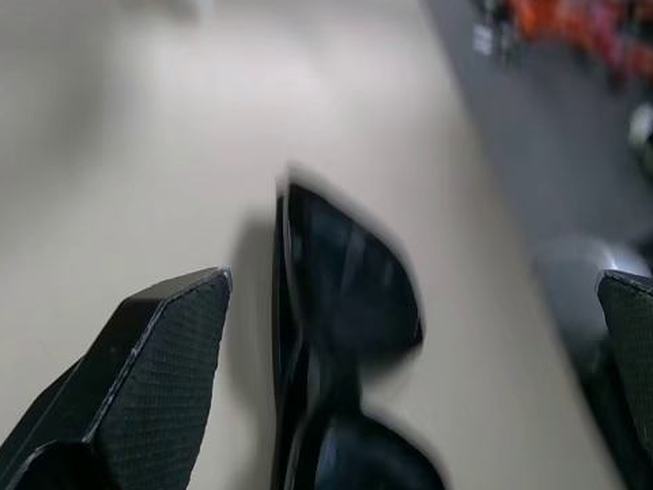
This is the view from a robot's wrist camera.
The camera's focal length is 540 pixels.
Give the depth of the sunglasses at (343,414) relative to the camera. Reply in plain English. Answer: The distance from the camera to the sunglasses at (343,414) is 133 mm.
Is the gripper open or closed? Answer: open
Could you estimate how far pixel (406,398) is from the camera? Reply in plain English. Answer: From the viewpoint of this photo, pixel (406,398) is 157 mm away.
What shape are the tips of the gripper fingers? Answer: tapered and angular
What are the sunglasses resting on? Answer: a pale, smooth surface
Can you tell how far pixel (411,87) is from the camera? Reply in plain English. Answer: By my estimate, pixel (411,87) is 259 mm from the camera.
